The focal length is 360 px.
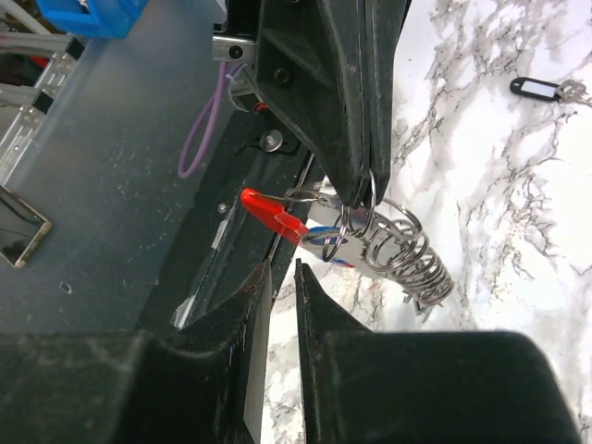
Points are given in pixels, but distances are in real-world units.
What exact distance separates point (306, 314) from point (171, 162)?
17.61 inches

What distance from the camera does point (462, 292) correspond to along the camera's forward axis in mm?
324

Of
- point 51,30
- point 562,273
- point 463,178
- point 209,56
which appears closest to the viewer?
point 562,273

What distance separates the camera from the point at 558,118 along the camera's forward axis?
348 millimetres

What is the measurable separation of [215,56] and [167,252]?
331mm

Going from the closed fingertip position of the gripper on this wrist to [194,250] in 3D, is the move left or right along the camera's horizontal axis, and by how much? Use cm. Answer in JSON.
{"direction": "left", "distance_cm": 11.7}

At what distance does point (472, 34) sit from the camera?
411 millimetres

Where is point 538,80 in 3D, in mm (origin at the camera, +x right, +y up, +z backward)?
(244, 145, -364)

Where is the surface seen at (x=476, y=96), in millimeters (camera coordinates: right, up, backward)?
(190, 136, -383)

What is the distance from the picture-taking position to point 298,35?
0.137m

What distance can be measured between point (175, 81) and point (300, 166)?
0.266m

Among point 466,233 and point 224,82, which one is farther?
point 224,82

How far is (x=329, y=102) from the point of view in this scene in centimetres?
12.3

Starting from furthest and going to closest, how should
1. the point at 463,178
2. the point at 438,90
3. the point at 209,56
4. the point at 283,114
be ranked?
the point at 209,56, the point at 438,90, the point at 463,178, the point at 283,114

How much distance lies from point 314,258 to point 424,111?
0.201 meters

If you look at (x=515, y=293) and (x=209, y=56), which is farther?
(x=209, y=56)

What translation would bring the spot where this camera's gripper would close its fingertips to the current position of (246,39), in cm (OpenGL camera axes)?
(-1.6, 9.8, -0.4)

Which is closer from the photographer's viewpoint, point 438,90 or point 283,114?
point 283,114

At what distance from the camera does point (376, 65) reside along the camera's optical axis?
0.105 metres

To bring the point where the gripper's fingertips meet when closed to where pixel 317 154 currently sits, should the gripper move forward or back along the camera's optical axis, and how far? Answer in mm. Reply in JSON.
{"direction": "back", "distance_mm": 21}

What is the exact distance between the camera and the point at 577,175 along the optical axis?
32.6cm

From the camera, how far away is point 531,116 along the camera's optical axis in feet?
1.173

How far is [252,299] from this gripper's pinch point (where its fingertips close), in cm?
4.4

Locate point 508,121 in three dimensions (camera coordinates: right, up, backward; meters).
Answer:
(0.212, 0.103, -0.363)

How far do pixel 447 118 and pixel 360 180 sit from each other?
0.330 meters

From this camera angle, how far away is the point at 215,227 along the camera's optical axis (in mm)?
432

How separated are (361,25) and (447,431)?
4.20 inches
